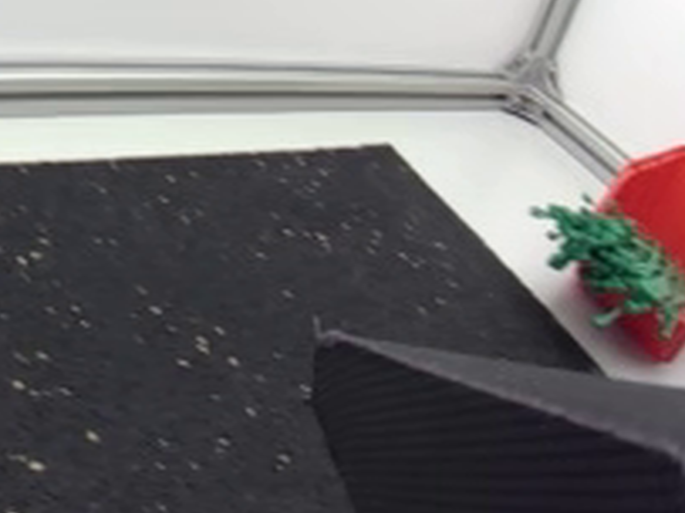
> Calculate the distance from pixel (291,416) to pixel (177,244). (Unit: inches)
approximately 6.1 in
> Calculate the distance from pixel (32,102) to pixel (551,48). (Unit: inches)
approximately 28.5 in
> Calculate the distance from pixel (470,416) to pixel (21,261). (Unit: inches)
approximately 17.0 in
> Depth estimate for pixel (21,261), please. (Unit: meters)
approximately 0.444 m
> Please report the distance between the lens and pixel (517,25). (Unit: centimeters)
approximately 101.3 cm
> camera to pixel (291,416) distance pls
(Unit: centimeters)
approximately 44.1 cm
